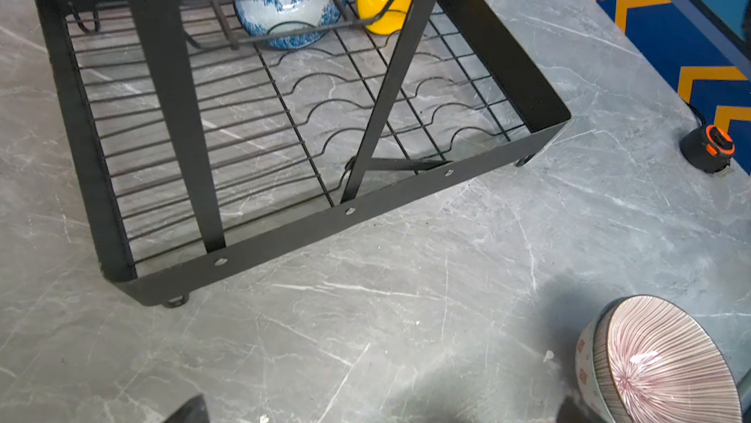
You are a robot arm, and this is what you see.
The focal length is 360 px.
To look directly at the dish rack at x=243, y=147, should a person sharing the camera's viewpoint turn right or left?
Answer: Left.
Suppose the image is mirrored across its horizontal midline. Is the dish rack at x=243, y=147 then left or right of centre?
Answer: Left.
